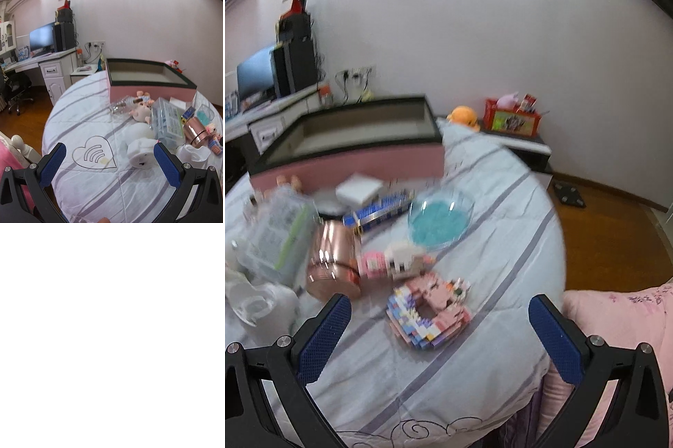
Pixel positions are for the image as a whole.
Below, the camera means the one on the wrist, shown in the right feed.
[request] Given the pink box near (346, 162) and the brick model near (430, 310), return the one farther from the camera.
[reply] The pink box.
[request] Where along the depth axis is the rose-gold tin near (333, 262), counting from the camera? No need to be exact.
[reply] 136 millimetres.
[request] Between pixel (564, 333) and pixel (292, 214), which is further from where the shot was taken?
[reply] Pixel (292, 214).
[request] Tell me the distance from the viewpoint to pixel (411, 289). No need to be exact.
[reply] 144 millimetres.
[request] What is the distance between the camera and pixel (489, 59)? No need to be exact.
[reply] 1025 millimetres.
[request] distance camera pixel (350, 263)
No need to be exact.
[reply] 144 millimetres.
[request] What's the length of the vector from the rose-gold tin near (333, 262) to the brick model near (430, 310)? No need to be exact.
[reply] 79 millimetres.
